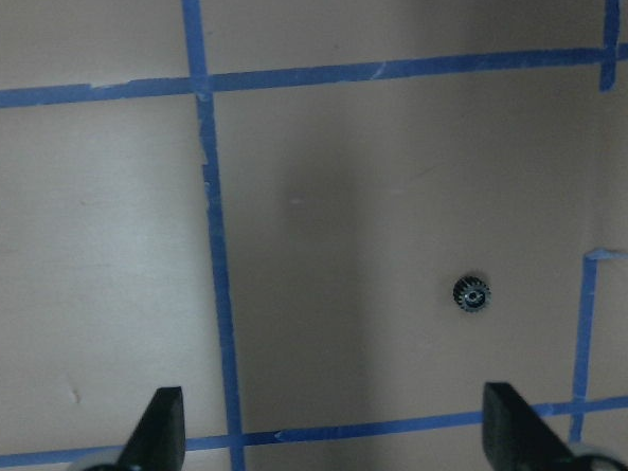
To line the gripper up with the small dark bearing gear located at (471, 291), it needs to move 10.2 cm right.
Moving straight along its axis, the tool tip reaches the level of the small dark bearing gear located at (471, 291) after 15.8 cm.
